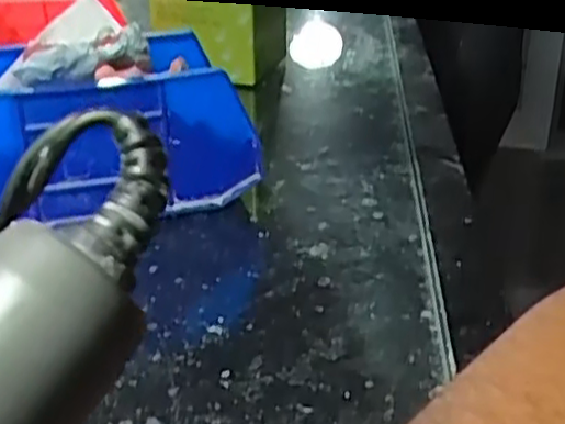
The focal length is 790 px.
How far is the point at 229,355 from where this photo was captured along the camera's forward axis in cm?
35.0

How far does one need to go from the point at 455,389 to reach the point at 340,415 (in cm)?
9.6

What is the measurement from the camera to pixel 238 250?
43.9cm

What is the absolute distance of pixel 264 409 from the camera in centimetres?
32.0

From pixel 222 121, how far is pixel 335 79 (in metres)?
0.341

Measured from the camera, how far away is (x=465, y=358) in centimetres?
35.2

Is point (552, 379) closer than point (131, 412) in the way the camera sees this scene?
Yes

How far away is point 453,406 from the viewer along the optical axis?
0.705 ft

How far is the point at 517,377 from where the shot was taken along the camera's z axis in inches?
8.80

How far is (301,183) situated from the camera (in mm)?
530

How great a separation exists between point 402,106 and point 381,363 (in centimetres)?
33.8

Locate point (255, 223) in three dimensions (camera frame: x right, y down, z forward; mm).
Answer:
(-16, 7, 465)

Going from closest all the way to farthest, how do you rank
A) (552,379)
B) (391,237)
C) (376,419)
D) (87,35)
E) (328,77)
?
(552,379)
(376,419)
(391,237)
(87,35)
(328,77)

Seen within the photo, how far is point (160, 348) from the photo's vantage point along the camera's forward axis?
1.173 feet

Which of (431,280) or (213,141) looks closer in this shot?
(431,280)

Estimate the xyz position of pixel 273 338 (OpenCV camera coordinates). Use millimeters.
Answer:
(-4, 58, 362)

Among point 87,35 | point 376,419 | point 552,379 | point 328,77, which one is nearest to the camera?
point 552,379

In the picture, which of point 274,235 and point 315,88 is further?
point 315,88

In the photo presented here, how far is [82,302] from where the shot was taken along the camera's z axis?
0.103 meters

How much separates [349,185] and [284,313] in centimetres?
15.8

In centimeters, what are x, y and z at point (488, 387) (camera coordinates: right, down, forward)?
(5.7, 4.8, 22.1)

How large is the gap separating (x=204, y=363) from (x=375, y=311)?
0.087 metres

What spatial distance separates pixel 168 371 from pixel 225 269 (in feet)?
0.298
